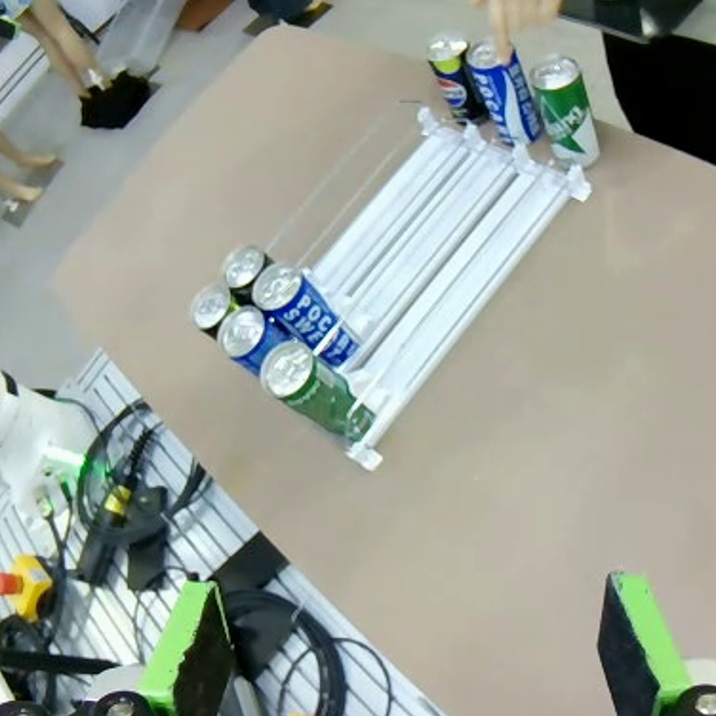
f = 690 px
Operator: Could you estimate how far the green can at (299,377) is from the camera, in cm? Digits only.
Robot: 58.2
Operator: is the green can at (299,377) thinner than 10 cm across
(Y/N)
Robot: Y.
